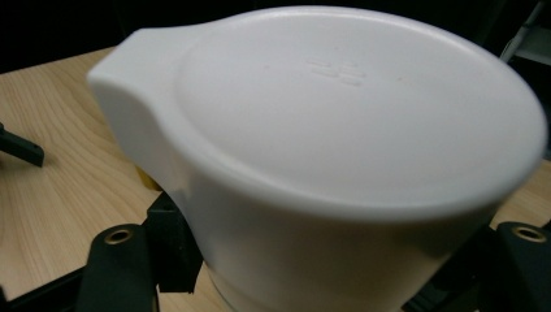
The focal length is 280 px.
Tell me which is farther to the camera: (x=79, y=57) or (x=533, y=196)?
(x=79, y=57)

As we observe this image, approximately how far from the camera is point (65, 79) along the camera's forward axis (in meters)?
0.369

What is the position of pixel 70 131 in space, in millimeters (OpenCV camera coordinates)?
(-218, -25, 299)

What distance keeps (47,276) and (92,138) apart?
14.6 cm

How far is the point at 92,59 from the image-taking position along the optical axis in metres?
0.413

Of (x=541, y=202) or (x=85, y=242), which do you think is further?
(x=541, y=202)

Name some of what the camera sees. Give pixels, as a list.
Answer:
- white lid [351, 117]

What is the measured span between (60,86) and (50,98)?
0.088 ft

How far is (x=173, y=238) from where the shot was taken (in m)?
0.072

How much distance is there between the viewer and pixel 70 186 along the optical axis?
249 mm

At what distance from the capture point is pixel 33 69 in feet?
1.252

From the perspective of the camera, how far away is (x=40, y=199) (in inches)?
9.37

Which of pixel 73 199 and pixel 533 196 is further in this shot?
pixel 533 196

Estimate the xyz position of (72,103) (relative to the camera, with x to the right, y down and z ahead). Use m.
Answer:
(-0.242, -0.062, 0.334)

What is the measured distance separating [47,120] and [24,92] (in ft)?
0.239

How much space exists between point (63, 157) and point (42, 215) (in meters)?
0.066

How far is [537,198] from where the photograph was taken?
0.916ft

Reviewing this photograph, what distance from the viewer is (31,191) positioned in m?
0.243
